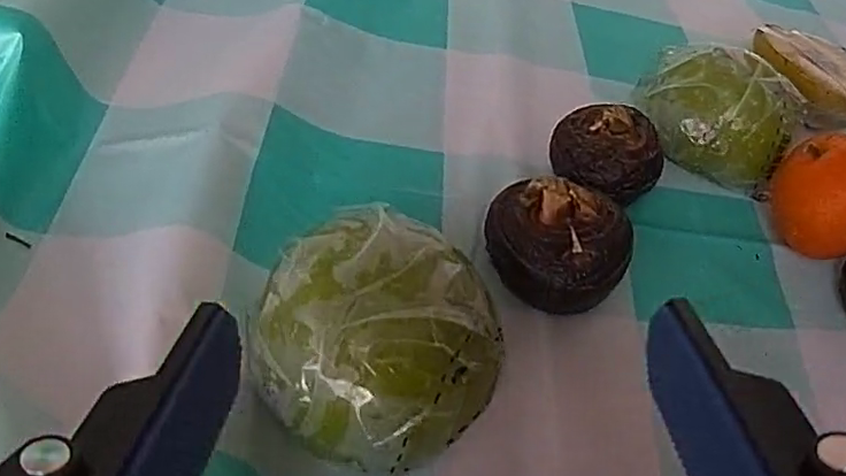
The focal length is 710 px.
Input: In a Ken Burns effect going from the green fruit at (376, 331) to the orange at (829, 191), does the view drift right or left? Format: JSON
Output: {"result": "right"}
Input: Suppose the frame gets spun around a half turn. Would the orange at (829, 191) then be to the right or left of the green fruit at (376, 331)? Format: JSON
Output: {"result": "left"}
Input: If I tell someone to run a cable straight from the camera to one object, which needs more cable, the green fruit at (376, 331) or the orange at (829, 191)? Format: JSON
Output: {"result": "the orange"}
